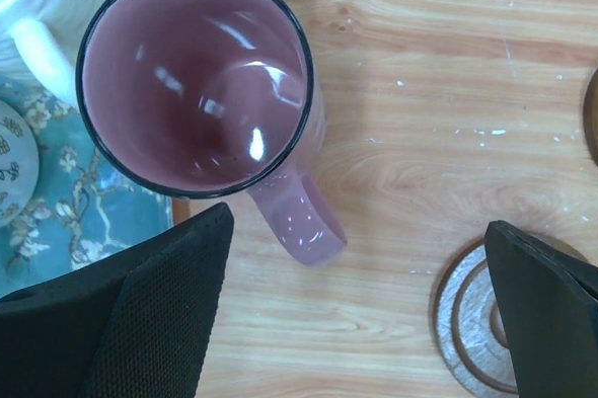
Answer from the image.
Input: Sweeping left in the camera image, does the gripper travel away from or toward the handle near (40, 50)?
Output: Toward.
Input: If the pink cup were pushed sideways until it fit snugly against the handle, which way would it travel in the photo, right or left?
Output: Left.
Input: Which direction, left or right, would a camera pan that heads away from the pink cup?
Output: Right.
